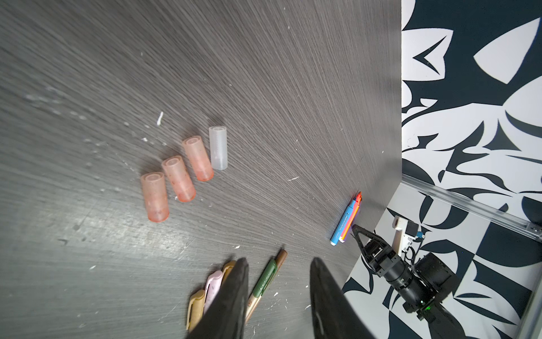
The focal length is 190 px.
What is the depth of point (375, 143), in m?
0.46
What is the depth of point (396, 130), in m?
0.54
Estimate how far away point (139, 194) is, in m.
0.15
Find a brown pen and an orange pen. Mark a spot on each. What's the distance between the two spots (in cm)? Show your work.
Brown pen: pixel (283, 253), depth ≈ 32.0 cm
Orange pen: pixel (358, 197), depth ≈ 48.1 cm
Gap in the image plane ≈ 20.7 cm
Depth gap = 48.1 - 32.0 = 16.1 cm
Straight-line distance = √(gap in the image plane² + depth gap²) = √(20.7² + 16.1²) = 26.2 cm
